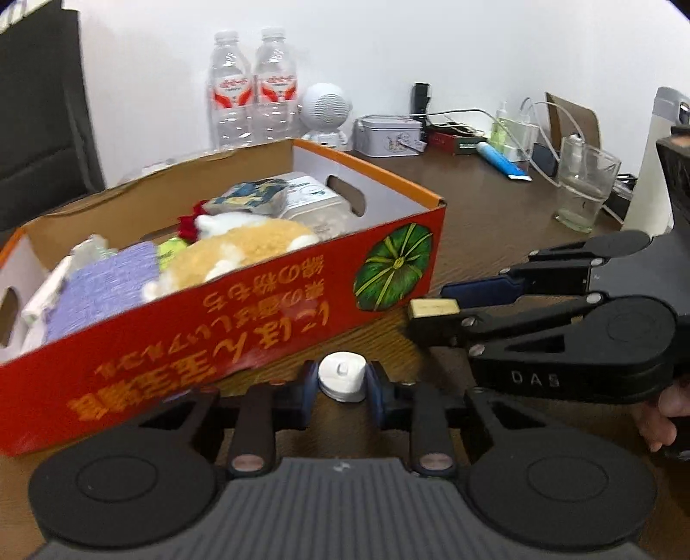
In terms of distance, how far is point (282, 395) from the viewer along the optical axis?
9.4 cm

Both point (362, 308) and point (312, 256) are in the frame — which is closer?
point (312, 256)

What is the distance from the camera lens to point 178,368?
0.129 meters

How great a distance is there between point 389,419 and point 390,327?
0.103 meters

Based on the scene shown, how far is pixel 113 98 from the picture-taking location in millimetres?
291

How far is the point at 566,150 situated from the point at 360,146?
32.2 cm

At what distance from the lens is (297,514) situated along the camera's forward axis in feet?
0.146

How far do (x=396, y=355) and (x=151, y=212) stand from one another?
0.257m

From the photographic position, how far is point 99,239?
22.5 cm

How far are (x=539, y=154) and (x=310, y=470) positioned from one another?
0.663 meters

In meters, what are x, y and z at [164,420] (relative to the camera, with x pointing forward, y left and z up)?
(0.074, 0.050, -0.037)

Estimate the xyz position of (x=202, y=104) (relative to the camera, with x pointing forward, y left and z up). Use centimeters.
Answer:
(36.8, 20.2, 26.1)

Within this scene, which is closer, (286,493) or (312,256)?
(286,493)

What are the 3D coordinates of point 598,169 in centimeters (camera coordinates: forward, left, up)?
(29.2, -31.8, 15.1)

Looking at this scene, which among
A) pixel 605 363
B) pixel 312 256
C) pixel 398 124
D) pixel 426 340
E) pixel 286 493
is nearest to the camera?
pixel 286 493

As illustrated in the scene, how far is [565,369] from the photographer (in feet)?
0.293

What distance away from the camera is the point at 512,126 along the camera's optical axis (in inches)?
19.89

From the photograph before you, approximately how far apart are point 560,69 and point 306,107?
2.773 ft

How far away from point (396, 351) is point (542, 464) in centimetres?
12.9

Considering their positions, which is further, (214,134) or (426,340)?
(214,134)

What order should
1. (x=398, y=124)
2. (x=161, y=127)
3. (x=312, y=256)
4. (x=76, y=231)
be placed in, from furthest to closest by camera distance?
(x=398, y=124) > (x=161, y=127) > (x=76, y=231) > (x=312, y=256)

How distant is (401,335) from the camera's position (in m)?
0.188

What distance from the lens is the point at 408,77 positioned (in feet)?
1.619
